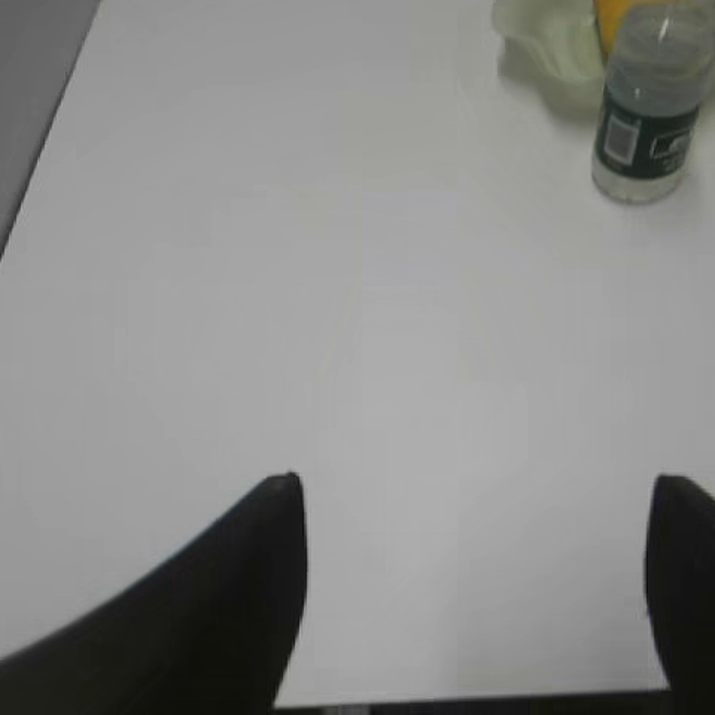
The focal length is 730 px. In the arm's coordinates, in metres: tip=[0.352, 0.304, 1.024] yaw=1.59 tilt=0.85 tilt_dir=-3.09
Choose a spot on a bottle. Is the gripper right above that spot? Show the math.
Bottle: pixel (663, 55)
Going straight down, the gripper lands at: (478, 659)
Offset right in the picture ~ 0.096 m
Offset up in the picture ~ 0.285 m
Picture right, in the arm's axes = (cos(yaw), sin(yaw)) = (cos(1.59), sin(1.59)) = (-0.019, 1.000)
Picture up, in the arm's axes = (-sin(yaw), cos(yaw)) = (-1.000, -0.019)
Move = offset right * picture right + offset up * picture up = 0.096 * (-0.019, 1.000) + 0.285 * (-1.000, -0.019) = (-0.287, 0.091) m
Goal = tip + move = (0.352, 0.304) + (-0.287, 0.091) = (0.065, 0.395) m
Distance to move = sqrt((-0.287)**2 + 0.091**2) = 0.301 m
Lined up (within 0.02 m)? 0.301 >= 0.02, so no
